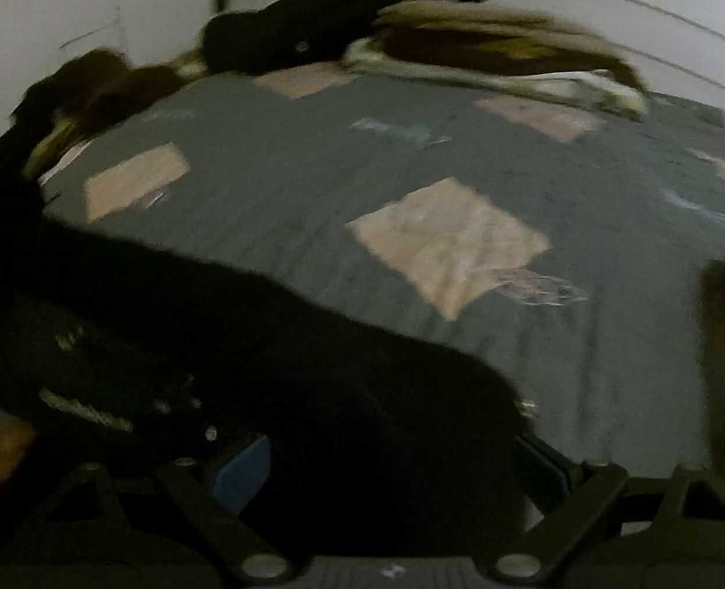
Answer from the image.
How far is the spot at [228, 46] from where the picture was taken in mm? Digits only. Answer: 1067
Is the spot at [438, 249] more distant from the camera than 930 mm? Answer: No
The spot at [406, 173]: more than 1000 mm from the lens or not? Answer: No
